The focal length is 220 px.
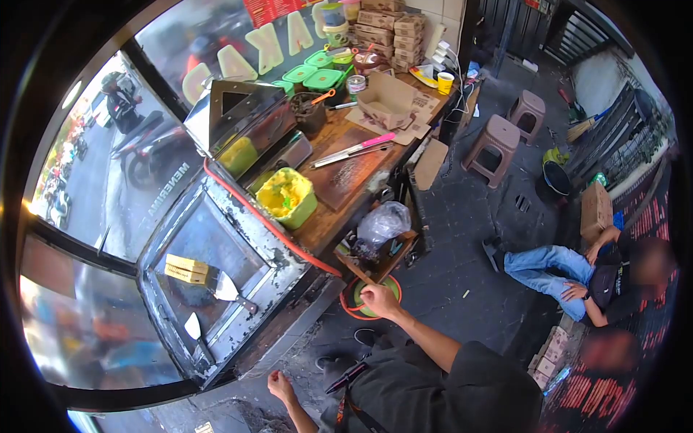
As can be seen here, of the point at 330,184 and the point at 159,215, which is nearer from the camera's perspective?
the point at 330,184

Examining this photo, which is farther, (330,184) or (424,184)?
(424,184)

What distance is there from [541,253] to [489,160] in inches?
40.07

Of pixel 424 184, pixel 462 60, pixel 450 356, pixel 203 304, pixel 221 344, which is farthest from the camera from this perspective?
pixel 424 184

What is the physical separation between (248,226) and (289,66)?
79.4 cm

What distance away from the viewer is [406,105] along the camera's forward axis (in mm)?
717

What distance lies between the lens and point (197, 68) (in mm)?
546

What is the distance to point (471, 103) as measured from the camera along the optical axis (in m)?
1.248

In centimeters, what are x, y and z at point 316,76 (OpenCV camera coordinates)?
(-13.4, -62.0, 84.4)

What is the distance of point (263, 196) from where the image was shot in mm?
645

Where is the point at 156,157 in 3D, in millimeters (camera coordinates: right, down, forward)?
(-1842, -552, 1523)

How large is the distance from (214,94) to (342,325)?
4.675ft

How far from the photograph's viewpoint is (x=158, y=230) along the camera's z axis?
0.793 meters

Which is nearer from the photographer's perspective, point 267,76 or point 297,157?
point 297,157

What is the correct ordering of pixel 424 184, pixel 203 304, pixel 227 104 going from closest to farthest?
pixel 227 104 < pixel 203 304 < pixel 424 184

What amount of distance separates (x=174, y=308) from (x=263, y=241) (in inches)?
19.99

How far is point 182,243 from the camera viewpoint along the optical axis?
2.532 feet

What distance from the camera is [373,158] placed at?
73.6cm

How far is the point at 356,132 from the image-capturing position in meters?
0.808

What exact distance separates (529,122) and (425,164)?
1.574 m

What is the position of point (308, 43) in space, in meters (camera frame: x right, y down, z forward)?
(-0.187, -0.858, 0.854)

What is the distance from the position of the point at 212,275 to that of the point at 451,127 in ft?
5.036

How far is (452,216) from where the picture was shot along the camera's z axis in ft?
5.101
